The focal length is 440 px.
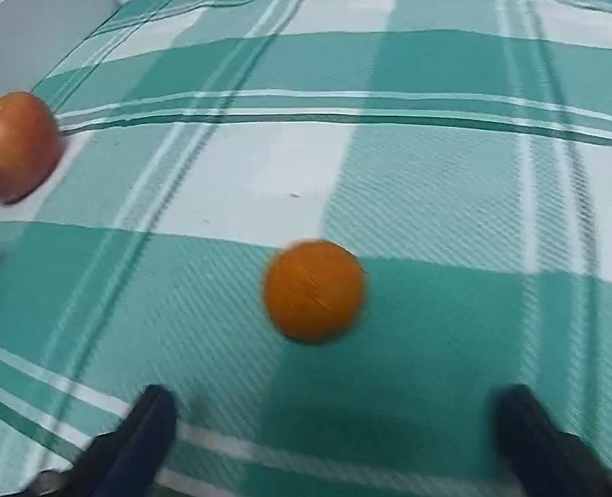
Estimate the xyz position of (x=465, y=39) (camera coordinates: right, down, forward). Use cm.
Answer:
(9.4, -12.8, 23.5)

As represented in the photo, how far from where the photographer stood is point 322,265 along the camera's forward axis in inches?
5.09

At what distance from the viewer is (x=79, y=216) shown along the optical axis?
0.682 ft

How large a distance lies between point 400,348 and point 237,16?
306 millimetres

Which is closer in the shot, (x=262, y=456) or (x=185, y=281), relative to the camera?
(x=262, y=456)

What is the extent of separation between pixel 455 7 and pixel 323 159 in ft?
0.589

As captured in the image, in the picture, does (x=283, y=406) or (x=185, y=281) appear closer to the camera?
(x=283, y=406)

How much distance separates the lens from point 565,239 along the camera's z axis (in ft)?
0.460

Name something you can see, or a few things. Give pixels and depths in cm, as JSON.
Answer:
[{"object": "orange", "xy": [316, 290], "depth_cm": 12.7}]

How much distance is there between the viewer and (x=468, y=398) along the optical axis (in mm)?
116

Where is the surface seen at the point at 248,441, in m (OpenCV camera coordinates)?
(-0.018, 0.058, 0.123)

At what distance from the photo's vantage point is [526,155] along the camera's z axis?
169 millimetres

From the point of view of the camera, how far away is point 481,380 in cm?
11.9

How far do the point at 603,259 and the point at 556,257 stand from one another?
19 mm

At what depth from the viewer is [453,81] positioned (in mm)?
210

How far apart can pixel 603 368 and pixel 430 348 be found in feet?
0.185

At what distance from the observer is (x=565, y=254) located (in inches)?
5.38

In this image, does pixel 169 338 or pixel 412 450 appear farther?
pixel 169 338
